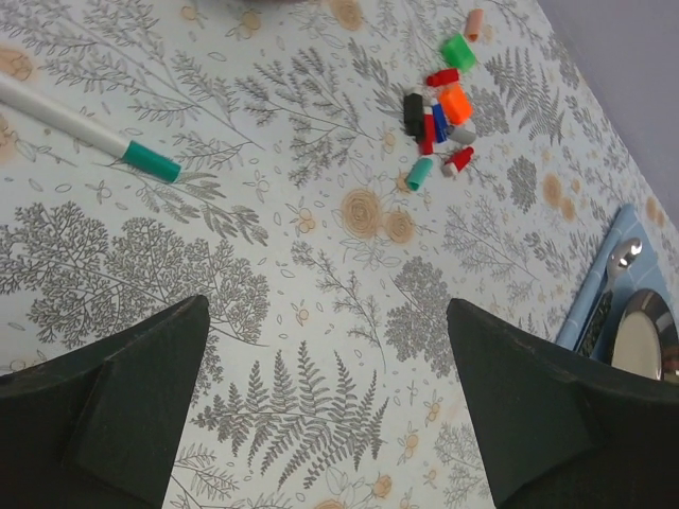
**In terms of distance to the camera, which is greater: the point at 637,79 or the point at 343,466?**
The point at 637,79.

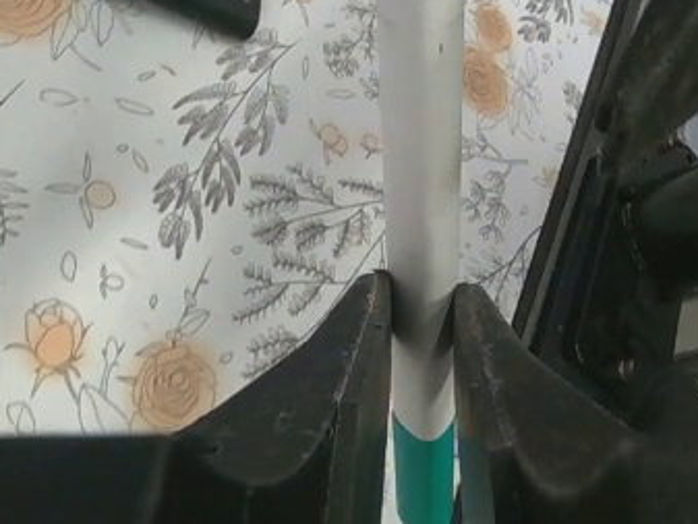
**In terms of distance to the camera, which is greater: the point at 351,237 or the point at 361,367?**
The point at 351,237.

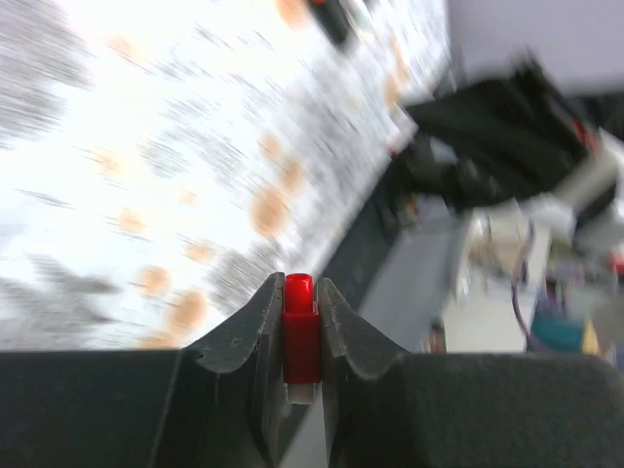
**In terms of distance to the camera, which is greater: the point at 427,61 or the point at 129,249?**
The point at 427,61.

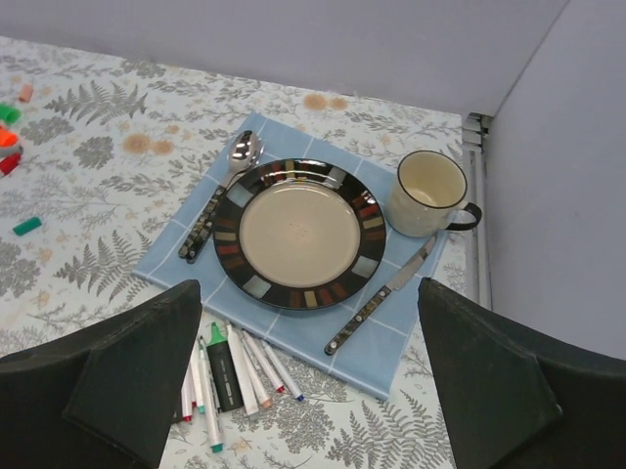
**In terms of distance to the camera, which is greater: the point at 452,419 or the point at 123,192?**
The point at 123,192.

